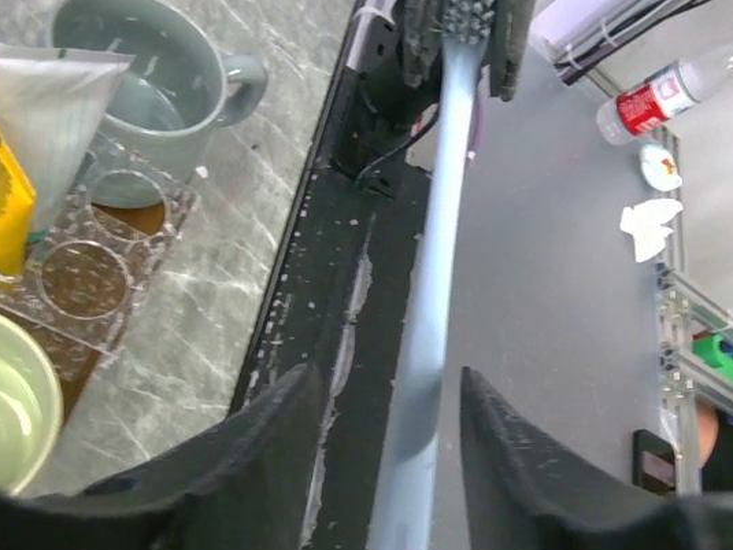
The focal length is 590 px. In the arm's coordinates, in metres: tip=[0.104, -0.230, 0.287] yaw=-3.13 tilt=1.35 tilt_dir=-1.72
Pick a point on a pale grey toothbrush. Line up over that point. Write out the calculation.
Pale grey toothbrush: pixel (417, 383)
Going straight down, the gripper lands at: (389, 380)
Error right in the image ≈ 0.004 m
Error up in the image ≈ -0.002 m
Image right, in the arm's axes = (cos(yaw), sin(yaw)) = (cos(-3.13), sin(-3.13)) = (-1.000, -0.012)
Image up, in the arm's axes = (-sin(yaw), cos(yaw)) = (0.012, -1.000)
Move = error right · image right + error up · image up = 0.004 · (-1.000, -0.012) + (-0.002) · (0.012, -1.000) = (-0.004, 0.002) m
New position = tip + move = (0.104, -0.230) + (-0.004, 0.002) = (0.100, -0.228) m
Length of the move = √((-0.004)² + 0.002²) = 0.004 m
Already lined up (within 0.02 m)? 0.004 < 0.02, so yes
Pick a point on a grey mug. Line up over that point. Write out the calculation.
Grey mug: pixel (170, 104)
Going straight down, the gripper lands at: (389, 380)
Error right in the image ≈ -0.036 m
Error up in the image ≈ 0.241 m
Image right, in the arm's axes = (cos(yaw), sin(yaw)) = (cos(-3.13), sin(-3.13)) = (-1.000, -0.012)
Image up, in the arm's axes = (-sin(yaw), cos(yaw)) = (0.012, -1.000)
Move = error right · image right + error up · image up = -0.036 · (-1.000, -0.012) + 0.241 · (0.012, -1.000) = (0.039, -0.241) m
New position = tip + move = (0.104, -0.230) + (0.039, -0.241) = (0.143, -0.471) m
Length of the move = √(0.039² + (-0.241)²) = 0.244 m
Already lined up (within 0.02 m)? 0.244 ≥ 0.02, so no
